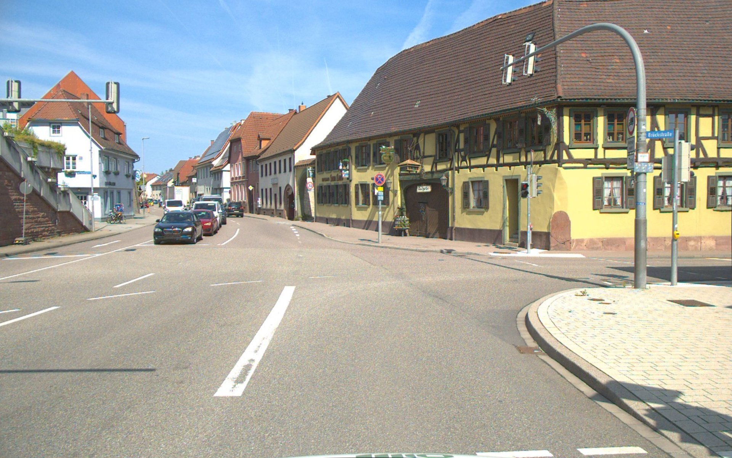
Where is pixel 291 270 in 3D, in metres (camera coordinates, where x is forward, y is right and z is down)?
(18.19, -2.39, 1.27)

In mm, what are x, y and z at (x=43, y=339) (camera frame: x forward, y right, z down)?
(8044, -4294, 1418)

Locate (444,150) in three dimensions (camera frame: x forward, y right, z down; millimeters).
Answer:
(35050, 4132, -4035)

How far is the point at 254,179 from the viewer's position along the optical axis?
76059 millimetres

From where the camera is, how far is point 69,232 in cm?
3708

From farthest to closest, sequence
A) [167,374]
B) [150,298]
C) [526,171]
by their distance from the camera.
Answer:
1. [526,171]
2. [150,298]
3. [167,374]

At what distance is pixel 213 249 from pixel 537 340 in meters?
21.8

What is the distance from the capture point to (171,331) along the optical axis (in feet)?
28.0

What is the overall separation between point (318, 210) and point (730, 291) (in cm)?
4075

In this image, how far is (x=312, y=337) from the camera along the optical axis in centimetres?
837

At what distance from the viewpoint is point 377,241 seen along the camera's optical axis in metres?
34.4

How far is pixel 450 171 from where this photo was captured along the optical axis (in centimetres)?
3403

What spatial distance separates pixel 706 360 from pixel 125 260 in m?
19.6

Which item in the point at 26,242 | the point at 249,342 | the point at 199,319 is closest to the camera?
the point at 249,342

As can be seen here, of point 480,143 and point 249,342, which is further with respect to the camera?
point 480,143

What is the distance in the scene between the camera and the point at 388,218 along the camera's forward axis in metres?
39.5

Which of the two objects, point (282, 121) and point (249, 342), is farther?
point (282, 121)

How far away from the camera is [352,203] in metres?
43.9

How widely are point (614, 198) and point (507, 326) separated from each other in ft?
69.9

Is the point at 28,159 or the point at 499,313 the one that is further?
the point at 28,159

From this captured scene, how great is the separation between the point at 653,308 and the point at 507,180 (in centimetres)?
2092

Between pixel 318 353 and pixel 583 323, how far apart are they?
4.00m

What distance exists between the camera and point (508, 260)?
76.9 feet
